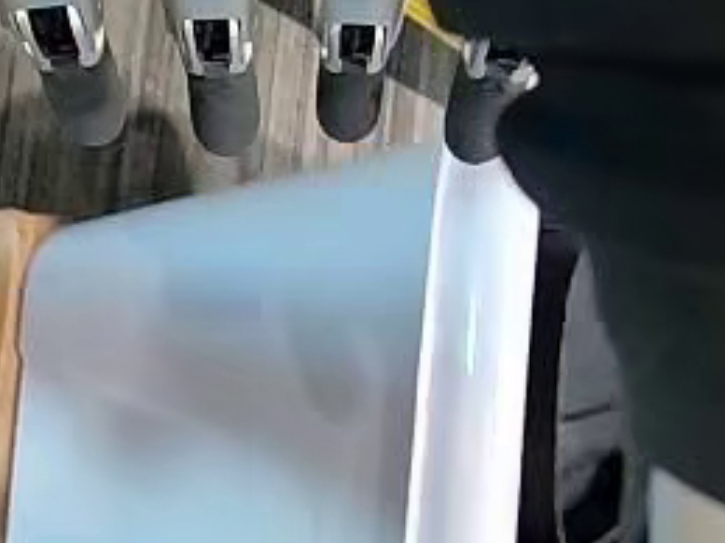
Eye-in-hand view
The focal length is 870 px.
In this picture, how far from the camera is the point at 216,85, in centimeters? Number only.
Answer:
17.4
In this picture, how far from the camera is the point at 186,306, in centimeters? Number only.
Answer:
34.2
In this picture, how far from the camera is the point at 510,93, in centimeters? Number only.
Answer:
15.9
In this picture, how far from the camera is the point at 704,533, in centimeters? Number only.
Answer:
6.8
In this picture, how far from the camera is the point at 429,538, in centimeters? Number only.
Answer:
22.7
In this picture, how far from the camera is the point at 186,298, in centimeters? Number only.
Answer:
34.2
